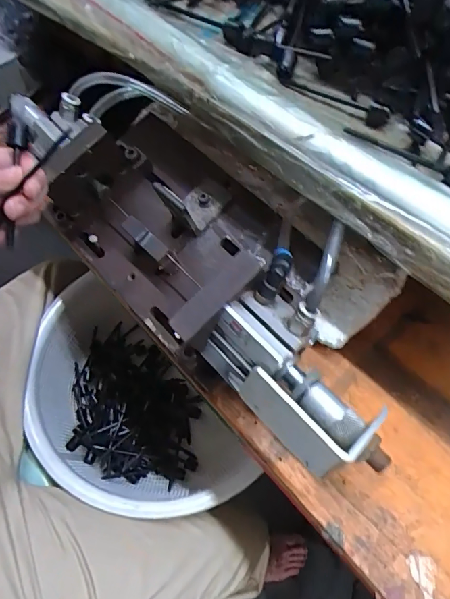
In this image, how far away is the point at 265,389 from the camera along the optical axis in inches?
10.41

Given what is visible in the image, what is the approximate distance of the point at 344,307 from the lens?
34.8 cm

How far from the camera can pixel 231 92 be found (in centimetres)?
29.6

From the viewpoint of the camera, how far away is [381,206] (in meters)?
0.255

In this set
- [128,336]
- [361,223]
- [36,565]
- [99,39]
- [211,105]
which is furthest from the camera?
[128,336]

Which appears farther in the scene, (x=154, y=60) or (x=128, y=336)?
(x=128, y=336)

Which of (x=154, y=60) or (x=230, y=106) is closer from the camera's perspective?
(x=230, y=106)

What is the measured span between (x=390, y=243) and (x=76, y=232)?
0.920 ft

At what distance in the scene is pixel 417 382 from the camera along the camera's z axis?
350mm

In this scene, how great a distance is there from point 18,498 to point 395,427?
385 mm

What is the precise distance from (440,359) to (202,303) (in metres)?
0.221

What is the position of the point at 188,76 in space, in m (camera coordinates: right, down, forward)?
(-0.028, -0.169, 0.314)

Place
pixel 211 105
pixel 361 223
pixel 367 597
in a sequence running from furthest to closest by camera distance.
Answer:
pixel 367 597 → pixel 211 105 → pixel 361 223

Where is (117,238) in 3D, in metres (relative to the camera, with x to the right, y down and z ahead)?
(-0.098, -0.056, 0.380)

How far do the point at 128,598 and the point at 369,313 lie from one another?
1.179 feet

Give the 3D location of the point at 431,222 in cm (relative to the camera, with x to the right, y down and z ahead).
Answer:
(12.4, -4.6, 25.0)

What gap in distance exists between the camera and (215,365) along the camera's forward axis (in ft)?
0.975

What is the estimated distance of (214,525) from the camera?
0.482m

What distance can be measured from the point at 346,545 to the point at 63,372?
44.7 cm

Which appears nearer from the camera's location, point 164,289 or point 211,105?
point 211,105

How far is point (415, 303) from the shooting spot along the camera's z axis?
0.370m

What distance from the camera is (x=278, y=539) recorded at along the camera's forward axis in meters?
0.861

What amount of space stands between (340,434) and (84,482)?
340 mm
